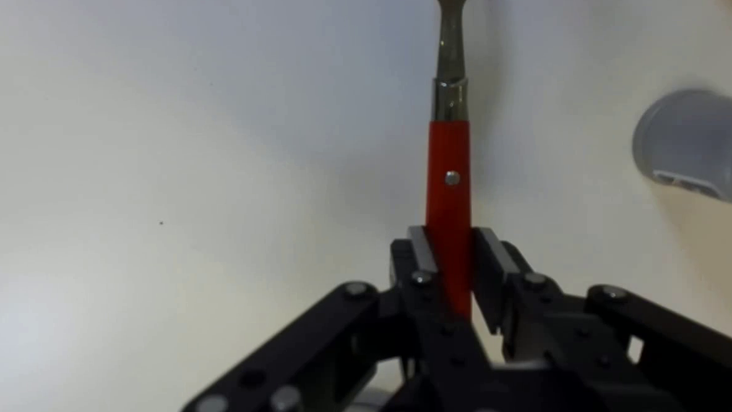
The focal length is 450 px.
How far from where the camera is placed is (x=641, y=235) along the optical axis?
240mm

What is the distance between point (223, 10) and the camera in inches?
7.88

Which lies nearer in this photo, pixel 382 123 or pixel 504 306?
pixel 504 306

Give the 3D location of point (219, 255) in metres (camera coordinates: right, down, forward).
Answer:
(-0.076, 0.026, 0.235)

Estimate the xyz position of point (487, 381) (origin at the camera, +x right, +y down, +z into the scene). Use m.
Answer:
(0.022, 0.032, 0.082)

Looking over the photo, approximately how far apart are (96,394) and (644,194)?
0.32 metres

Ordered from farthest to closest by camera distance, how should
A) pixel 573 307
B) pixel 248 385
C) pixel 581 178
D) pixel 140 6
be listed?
pixel 581 178
pixel 140 6
pixel 573 307
pixel 248 385

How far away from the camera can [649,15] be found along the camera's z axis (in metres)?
0.21

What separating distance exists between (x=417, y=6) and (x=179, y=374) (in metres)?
0.23

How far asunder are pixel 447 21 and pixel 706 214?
0.596 feet

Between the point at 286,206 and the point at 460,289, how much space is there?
0.337 feet

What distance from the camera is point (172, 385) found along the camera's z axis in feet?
0.85

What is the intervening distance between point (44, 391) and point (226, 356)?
0.350 feet

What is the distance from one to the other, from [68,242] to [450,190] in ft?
0.64

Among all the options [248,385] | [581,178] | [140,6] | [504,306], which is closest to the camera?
[248,385]

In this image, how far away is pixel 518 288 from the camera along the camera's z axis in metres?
0.13

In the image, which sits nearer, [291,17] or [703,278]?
[291,17]

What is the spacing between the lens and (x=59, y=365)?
252 mm

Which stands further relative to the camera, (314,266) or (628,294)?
(314,266)

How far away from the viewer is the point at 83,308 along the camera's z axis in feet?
0.79

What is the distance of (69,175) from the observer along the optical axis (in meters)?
0.22

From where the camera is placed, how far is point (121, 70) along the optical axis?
20.7cm

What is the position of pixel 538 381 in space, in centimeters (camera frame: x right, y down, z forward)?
(3.5, 3.6, 9.2)
